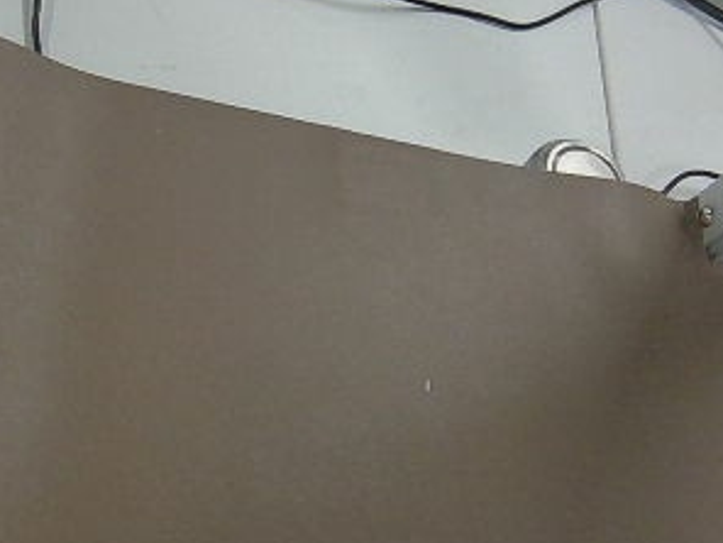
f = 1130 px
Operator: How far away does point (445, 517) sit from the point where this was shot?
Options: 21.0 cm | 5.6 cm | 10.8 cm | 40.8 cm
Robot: 40.8 cm
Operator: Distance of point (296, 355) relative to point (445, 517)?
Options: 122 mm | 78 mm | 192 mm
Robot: 78 mm
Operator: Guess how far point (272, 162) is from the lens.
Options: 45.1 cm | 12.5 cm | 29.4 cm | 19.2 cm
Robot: 45.1 cm
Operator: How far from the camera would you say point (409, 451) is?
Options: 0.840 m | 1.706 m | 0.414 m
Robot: 0.414 m
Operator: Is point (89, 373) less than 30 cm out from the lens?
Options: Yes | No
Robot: No
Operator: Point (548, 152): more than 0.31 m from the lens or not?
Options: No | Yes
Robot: Yes
